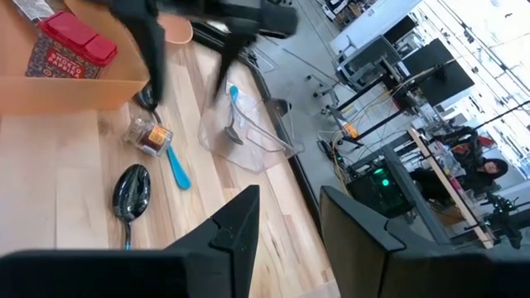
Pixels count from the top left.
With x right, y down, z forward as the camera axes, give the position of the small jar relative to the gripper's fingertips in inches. (-6.5, -1.5, 10.0)
